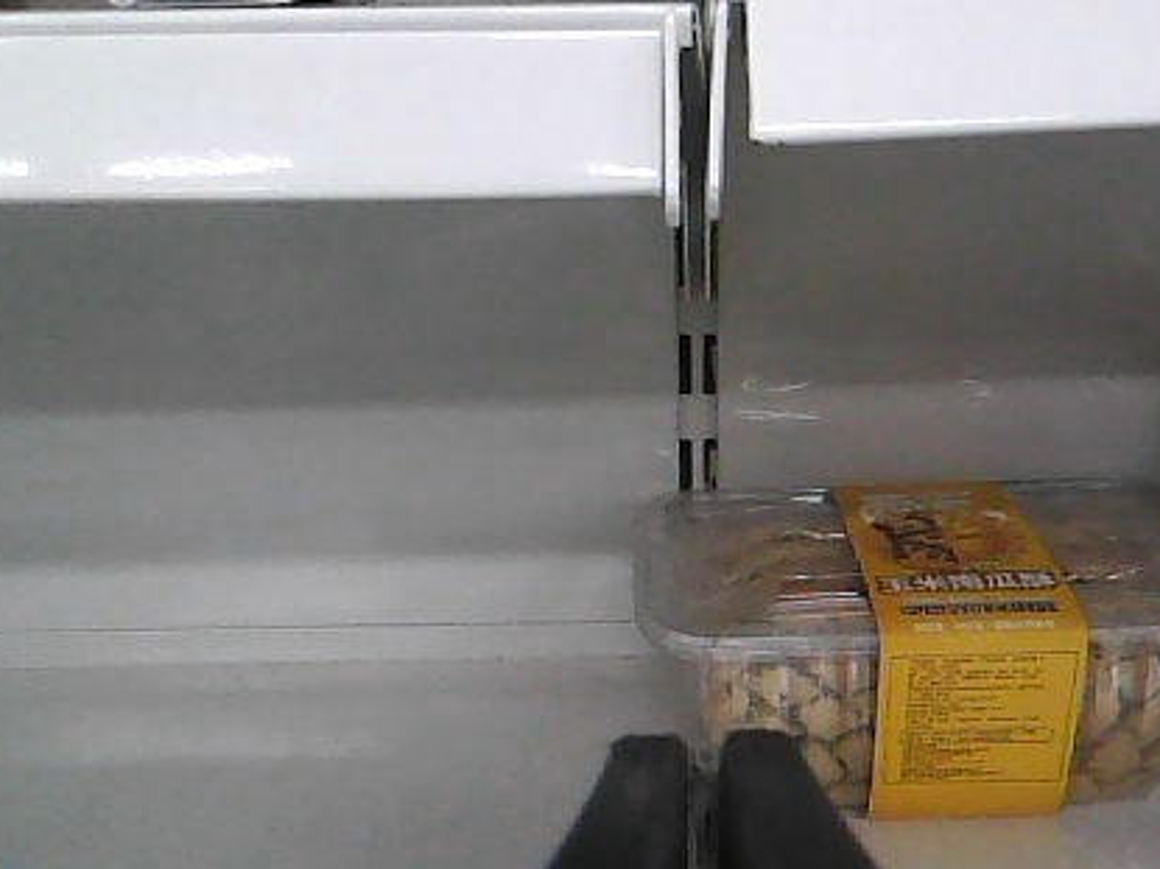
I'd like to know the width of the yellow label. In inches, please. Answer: 2.9 in.
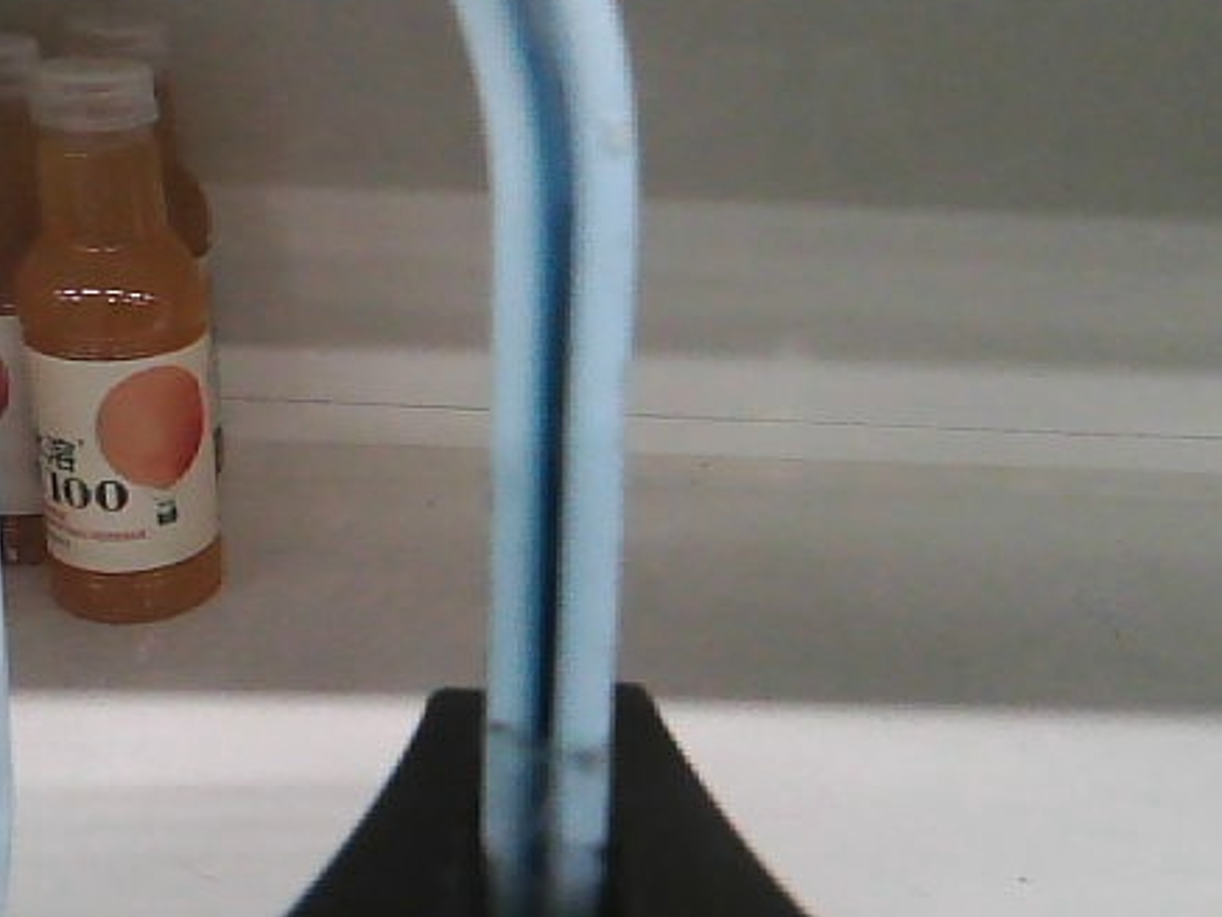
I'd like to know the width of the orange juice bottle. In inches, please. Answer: 2.5 in.
